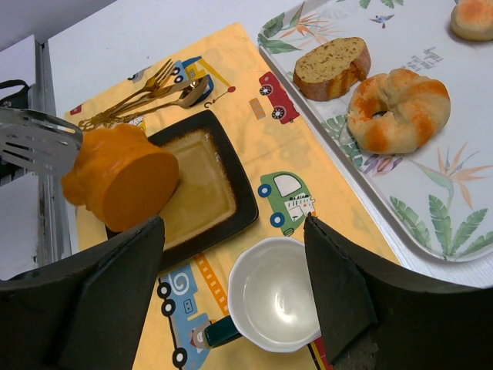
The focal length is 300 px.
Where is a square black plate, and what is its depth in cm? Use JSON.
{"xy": [239, 216], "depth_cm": 36.1}
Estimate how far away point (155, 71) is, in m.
0.547
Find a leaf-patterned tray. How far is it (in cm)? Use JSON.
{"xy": [430, 193], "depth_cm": 33.2}
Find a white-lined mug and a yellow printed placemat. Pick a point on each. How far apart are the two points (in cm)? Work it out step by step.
White-lined mug: at (273, 300), depth ≈ 24.8 cm
Yellow printed placemat: at (231, 54), depth ≈ 51.2 cm
Offset across the image ≈ 32.5 cm
Depth offset = 51.2 - 24.8 = 26.4 cm
Total distance = √(offset across the image² + depth offset²) = √(32.5² + 26.4²) = 41.9 cm
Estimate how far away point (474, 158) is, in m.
0.334
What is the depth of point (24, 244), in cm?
45.4
